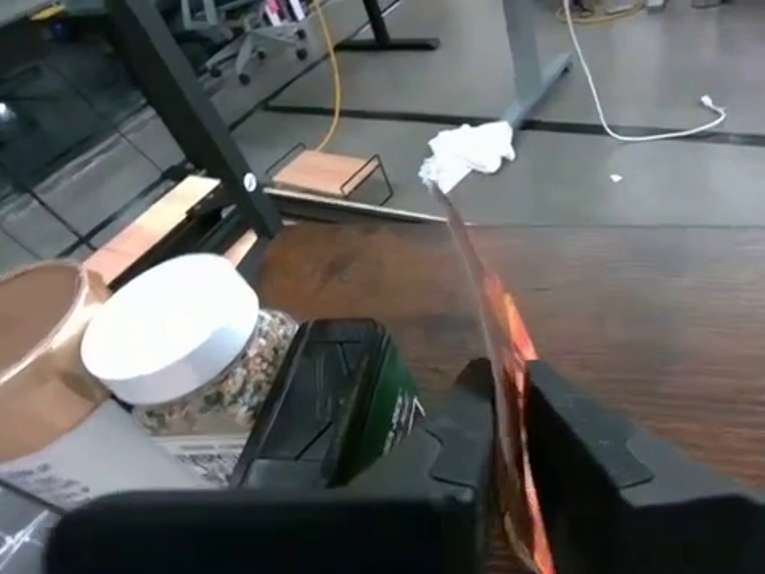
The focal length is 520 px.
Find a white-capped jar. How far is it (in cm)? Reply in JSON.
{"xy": [185, 344], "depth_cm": 13.5}
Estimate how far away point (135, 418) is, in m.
0.15
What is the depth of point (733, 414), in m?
0.20
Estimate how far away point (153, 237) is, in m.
0.61
